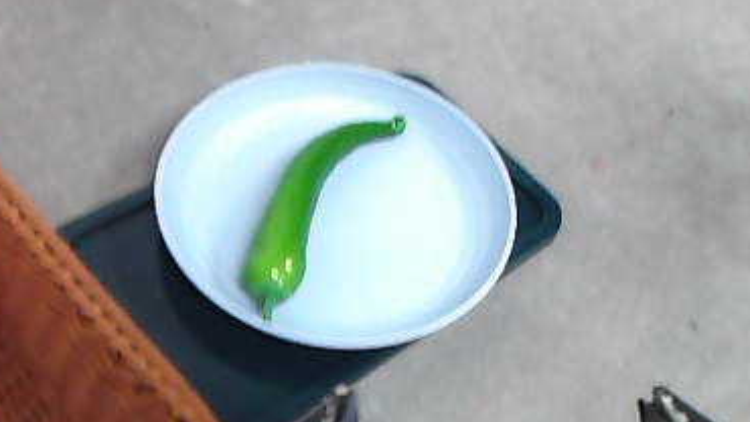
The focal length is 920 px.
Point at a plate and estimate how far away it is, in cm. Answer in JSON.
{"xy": [414, 222], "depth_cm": 54.7}
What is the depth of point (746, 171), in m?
0.650
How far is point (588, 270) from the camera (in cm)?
56.3
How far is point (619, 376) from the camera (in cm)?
52.1
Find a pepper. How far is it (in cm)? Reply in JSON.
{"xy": [278, 252], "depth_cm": 48.9}
